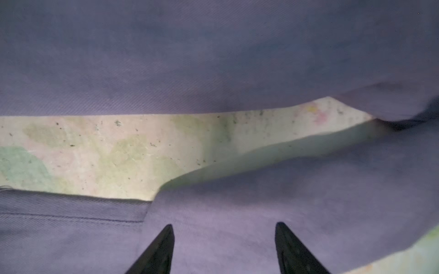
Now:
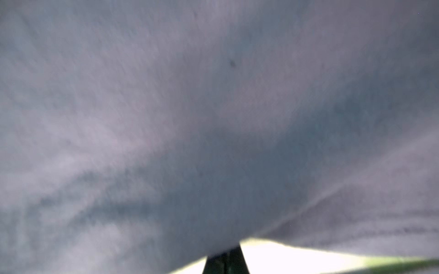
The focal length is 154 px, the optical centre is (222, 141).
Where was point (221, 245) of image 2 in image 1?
moved
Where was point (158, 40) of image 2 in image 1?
out of view
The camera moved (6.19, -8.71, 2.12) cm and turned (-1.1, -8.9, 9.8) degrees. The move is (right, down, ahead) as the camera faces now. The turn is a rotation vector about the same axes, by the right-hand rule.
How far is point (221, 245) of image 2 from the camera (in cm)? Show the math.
Same point in image 1: it moved, so can't triangulate
Depth ≈ 7.5 cm
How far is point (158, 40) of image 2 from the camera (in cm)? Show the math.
Same point in image 1: out of view, so can't triangulate
Depth ≈ 7.7 cm
